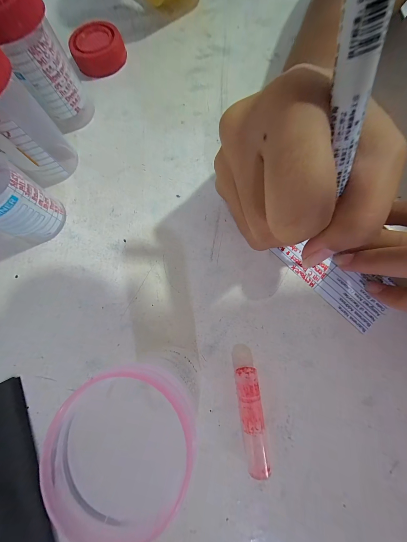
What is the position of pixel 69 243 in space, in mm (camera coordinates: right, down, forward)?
(-92, -19, 137)

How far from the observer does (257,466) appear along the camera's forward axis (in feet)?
0.313

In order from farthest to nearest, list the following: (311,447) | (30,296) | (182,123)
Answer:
(182,123), (30,296), (311,447)

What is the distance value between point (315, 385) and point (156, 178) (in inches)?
6.49

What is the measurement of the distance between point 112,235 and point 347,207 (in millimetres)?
133

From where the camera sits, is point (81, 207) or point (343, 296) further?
point (81, 207)

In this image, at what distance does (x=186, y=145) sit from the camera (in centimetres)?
15.2

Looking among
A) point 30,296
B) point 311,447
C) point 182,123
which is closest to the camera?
point 311,447

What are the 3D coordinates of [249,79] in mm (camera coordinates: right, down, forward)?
(38, -156, 162)

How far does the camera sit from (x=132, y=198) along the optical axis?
0.143 metres

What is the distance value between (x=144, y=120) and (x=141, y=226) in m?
0.091

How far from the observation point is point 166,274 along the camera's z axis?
0.422ft

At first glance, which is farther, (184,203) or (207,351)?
(184,203)

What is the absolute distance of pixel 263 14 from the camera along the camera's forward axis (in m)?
0.177

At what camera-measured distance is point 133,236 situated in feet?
0.448

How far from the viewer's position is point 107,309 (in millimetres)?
126

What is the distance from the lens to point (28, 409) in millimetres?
114

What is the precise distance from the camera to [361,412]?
10.5cm

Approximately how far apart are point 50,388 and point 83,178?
14.2cm

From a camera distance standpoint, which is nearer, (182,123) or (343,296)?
(343,296)

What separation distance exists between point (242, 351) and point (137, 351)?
0.062m

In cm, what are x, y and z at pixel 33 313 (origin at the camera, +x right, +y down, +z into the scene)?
(-10.8, 2.7, 12.8)

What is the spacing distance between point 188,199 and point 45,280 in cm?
11.0
